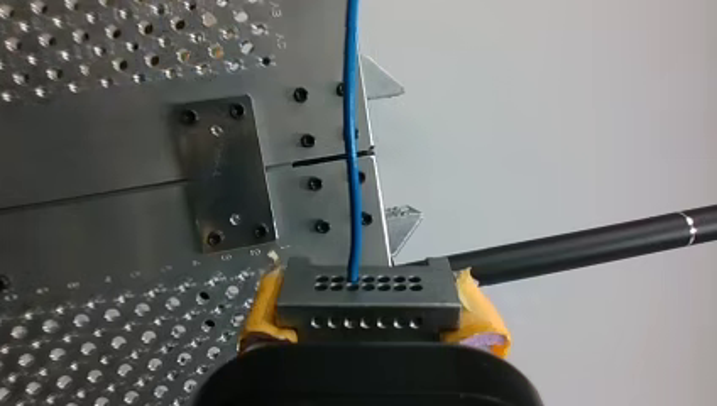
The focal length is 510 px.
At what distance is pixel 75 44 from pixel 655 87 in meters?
0.423

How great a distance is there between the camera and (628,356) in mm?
431

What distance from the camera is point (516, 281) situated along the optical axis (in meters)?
0.411

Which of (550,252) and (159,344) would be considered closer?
(159,344)

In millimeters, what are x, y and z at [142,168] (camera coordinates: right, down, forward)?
(-142, -32, 334)

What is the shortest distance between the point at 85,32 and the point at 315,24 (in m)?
0.144

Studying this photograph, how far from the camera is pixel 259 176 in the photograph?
0.340 m

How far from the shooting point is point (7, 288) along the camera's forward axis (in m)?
0.332

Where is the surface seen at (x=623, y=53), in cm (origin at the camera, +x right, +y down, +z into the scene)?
(20.6, -12.8, 40.1)

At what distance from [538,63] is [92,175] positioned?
329 mm

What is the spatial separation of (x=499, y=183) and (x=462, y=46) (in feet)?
0.357

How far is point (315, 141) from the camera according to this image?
1.133 ft

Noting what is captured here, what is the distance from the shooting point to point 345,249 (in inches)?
14.13

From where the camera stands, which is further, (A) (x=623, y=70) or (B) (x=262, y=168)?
(A) (x=623, y=70)

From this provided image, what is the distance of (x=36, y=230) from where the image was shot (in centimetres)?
33.1

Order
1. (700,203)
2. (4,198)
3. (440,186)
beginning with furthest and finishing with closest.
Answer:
(700,203), (440,186), (4,198)

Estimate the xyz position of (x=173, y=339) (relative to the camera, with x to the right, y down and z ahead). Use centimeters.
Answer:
(-12.8, 8.4, 35.0)

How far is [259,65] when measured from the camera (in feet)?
1.103

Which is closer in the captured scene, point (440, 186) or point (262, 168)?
point (262, 168)

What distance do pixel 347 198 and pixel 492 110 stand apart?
13.7cm

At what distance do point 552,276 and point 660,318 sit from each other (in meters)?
0.105

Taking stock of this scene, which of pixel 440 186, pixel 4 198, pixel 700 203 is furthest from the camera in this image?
pixel 700 203

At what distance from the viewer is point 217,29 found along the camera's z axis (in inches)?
13.00
